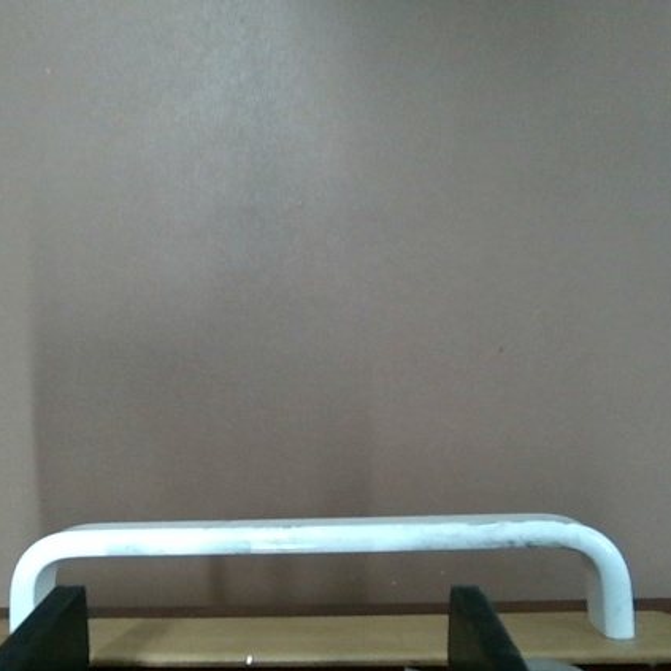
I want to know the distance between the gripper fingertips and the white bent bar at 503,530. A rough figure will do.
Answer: 3 inches
